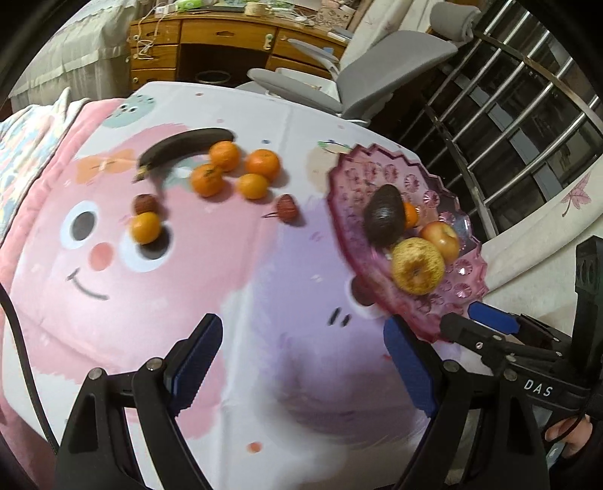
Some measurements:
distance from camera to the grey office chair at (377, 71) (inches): 19.4
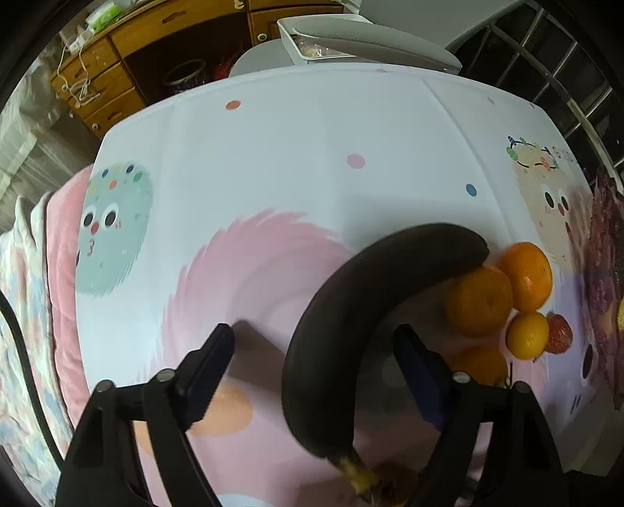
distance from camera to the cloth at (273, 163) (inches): 5.7
